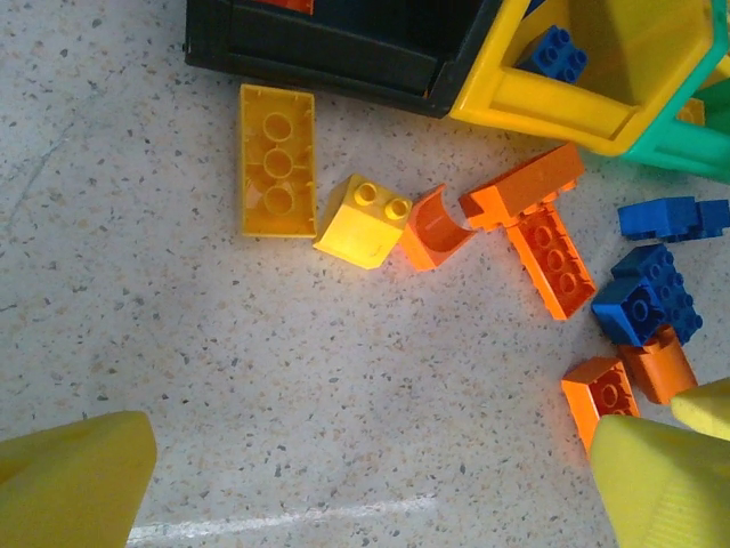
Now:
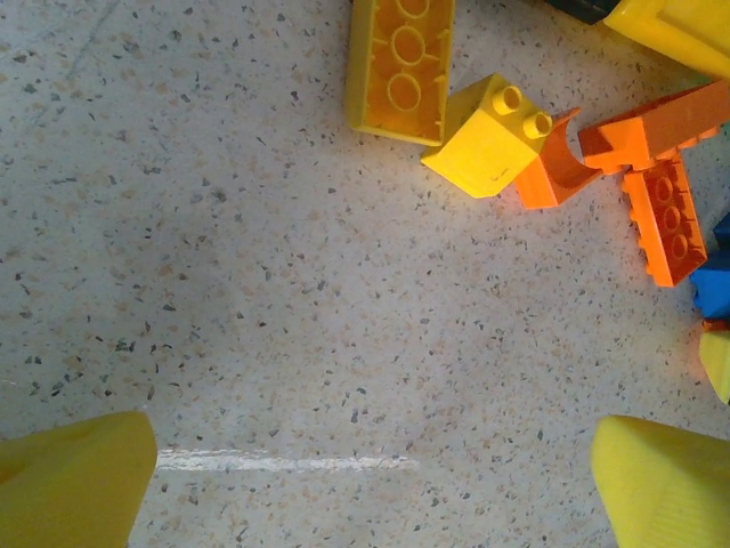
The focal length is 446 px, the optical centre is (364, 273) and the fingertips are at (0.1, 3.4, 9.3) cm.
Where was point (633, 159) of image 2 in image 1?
[500, 218]
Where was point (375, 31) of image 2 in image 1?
[248, 157]
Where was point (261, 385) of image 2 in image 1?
[189, 453]
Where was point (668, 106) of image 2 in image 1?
[520, 173]
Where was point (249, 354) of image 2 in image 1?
[175, 428]
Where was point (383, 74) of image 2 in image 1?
[259, 189]
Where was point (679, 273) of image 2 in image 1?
[571, 306]
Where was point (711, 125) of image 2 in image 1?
[568, 179]
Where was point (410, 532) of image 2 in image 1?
out of view
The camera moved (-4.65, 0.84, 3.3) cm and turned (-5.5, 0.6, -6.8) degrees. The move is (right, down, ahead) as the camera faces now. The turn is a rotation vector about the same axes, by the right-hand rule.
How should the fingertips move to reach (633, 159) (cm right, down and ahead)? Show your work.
Match in image 1: (500, 218)
Lens distortion: small
Without the rotation = (500, 218) rotated by (5.5, -0.6, 6.8) degrees = (505, 191)
Shift in x = 505 - 633 = -128 px
Pixels from centre = 505 - 364 = 141 px
Depth = (focal length × move right - pixels from centre × move ahead) / shift = (446 × (-4.65) - 141 × 3.3) / (-128) = (-2073.9 - 465.3) / (-128) = -2539.2 / (-128) = 19.8 cm
Right of the camera ≈ 12.1 cm
Down from the camera ≈ -5.1 cm
Offset = (right, down, depth) - fingertips = (12.1, -5.1, 19.8) - (0.1, 3.4, 9.3) = (12.0, -8.5, 10.5) cm
Would closing now pinch that exact spot? no
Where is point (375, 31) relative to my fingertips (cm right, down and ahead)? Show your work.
Match in image 1: (248, 157)
Lens distortion: small
Without the rotation = (248, 157) rotated by (5.5, -0.6, 6.8) degrees = (257, 96)
Shift in x = 257 - 375 = -118 px
Pixels from centre = 257 - 364 = -107 px
Depth = (focal length × move right - pixels from centre × move ahead) / shift = (446 × (-4.65) - (-107) × 3.3) / (-118) = (-2073.9 - (-353.1)) / (-118) = -1720.8 / (-118) = 14.6 cm
Right of the camera = (x - centre x) × depth / focal length = (375 - 364) × 14.6 / 446 = 0.4 cm
Down from the camera = (y - centre y) × depth / focal length = (31 - 273) × 14.6 / 446 = -7.9 cm
Offset = (right, down, depth) - fingertips = (0.4, -7.9, 14.6) - (0.1, 3.4, 9.3) = (0.3, -11.3, 5.3) cm
Would closing now pinch that exact spot? no
